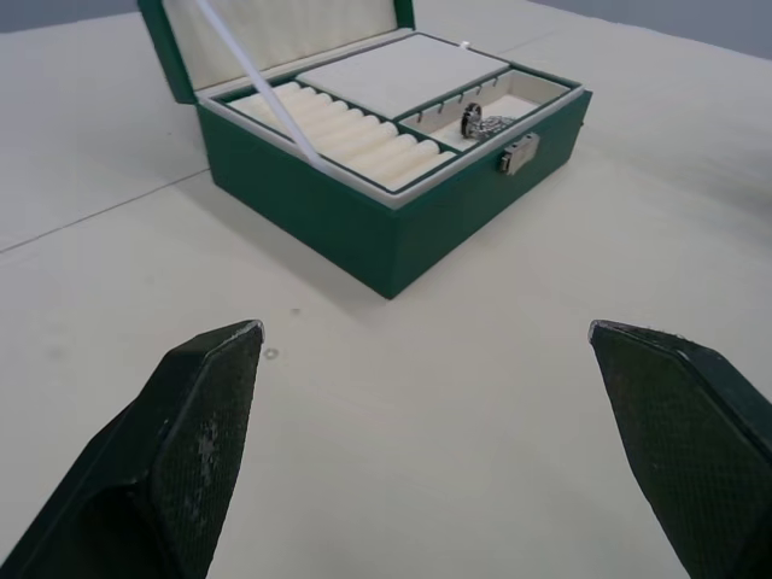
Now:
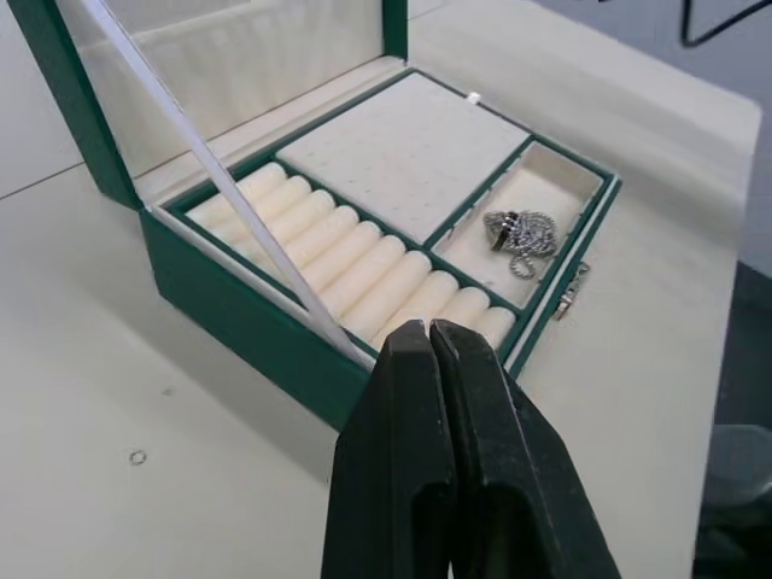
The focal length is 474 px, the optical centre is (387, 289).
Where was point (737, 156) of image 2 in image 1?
out of view
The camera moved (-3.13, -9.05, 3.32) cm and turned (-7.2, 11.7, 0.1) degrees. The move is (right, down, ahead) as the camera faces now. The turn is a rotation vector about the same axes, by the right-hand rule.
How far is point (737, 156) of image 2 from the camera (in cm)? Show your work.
Same point in image 1: out of view, so can't triangulate
Depth ≈ 47.8 cm
